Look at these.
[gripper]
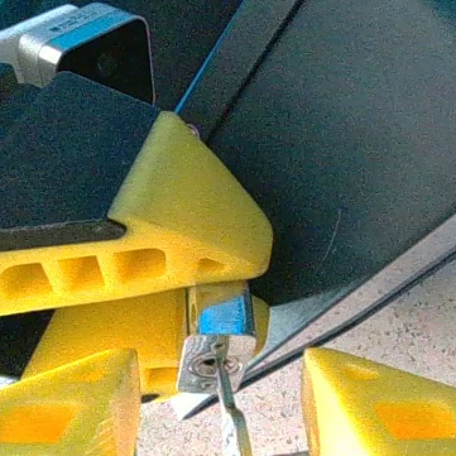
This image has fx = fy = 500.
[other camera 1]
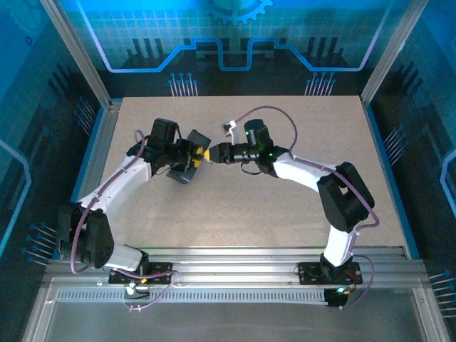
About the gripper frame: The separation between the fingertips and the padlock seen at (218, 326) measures 1.4 centimeters.
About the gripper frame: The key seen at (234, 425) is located 2.0 centimeters from the end effector's fingertips.
